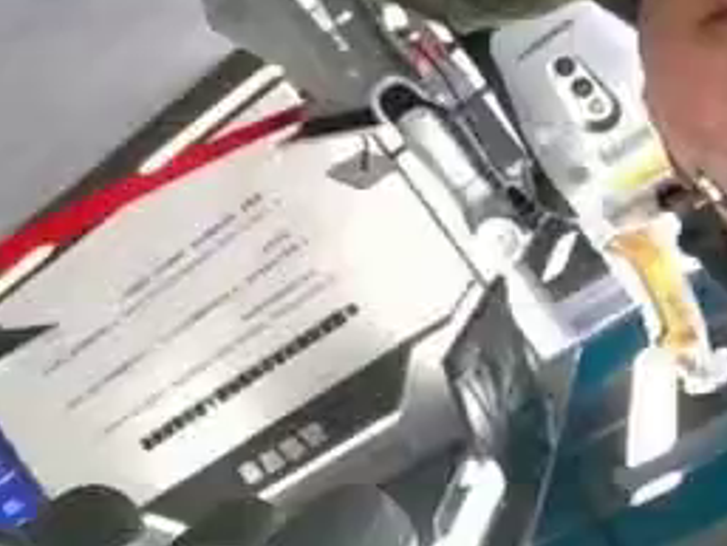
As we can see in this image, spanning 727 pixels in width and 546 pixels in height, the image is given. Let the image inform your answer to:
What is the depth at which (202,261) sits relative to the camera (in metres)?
6.12

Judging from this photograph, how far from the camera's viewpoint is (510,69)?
2.11m

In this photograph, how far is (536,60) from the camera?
209.9 cm

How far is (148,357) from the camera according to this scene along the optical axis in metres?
5.98

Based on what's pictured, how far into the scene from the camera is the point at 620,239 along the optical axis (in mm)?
2234

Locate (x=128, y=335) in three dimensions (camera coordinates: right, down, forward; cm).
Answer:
(-116.7, 30.9, 597.3)

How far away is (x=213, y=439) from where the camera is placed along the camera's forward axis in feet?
19.64

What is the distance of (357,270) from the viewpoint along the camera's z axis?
20.701ft

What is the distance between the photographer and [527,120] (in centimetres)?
215.4

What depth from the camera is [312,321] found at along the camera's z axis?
620.4 cm
